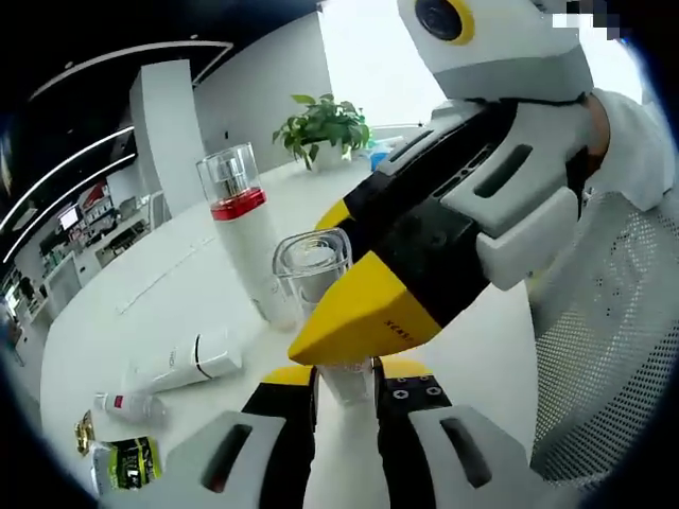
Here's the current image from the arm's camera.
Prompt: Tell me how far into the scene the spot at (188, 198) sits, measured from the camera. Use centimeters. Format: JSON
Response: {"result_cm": 223.3}

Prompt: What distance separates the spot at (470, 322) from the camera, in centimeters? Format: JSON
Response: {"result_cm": 17.3}

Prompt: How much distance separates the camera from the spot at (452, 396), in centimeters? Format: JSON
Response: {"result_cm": 12.3}

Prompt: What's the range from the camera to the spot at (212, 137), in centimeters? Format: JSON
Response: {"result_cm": 281.5}

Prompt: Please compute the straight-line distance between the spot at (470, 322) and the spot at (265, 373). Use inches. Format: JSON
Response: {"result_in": 7.3}

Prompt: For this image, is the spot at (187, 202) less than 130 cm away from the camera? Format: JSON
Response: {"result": false}

